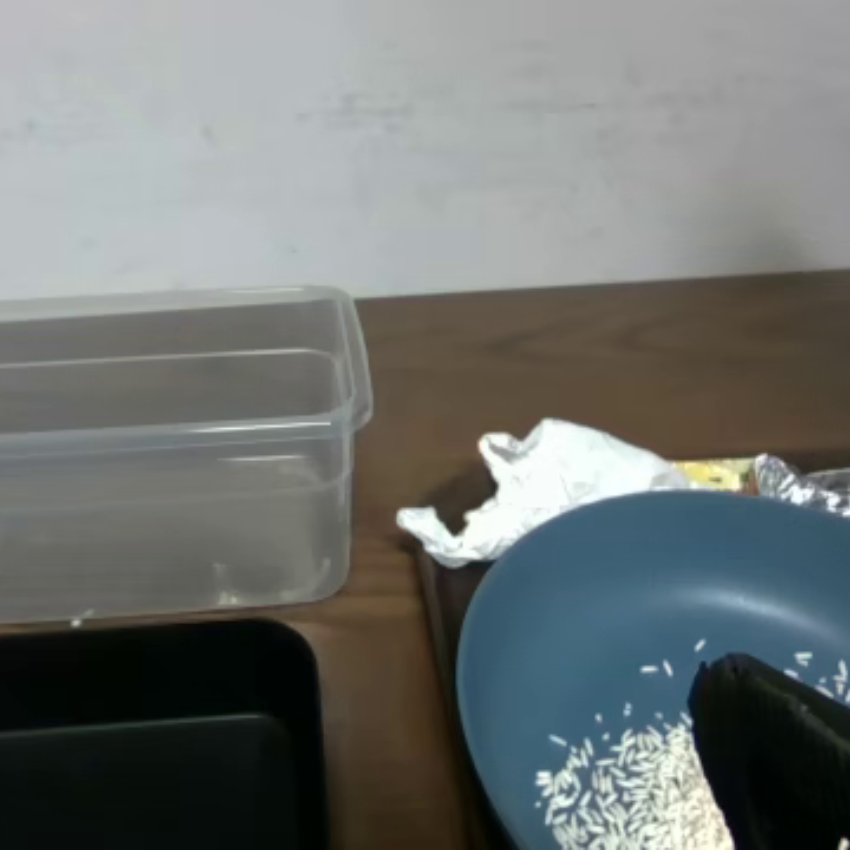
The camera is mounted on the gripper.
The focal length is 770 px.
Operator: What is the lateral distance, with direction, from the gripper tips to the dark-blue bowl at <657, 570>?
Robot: 5.1 in right
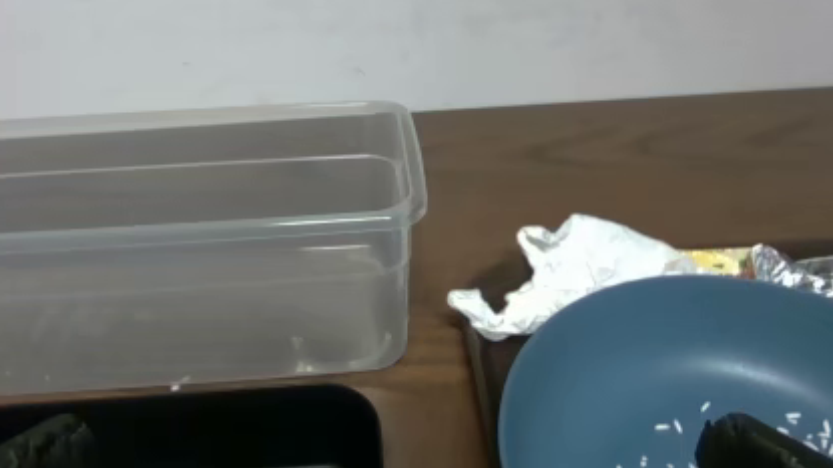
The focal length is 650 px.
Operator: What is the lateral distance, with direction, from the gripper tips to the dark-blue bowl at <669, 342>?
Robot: 5.1 in right
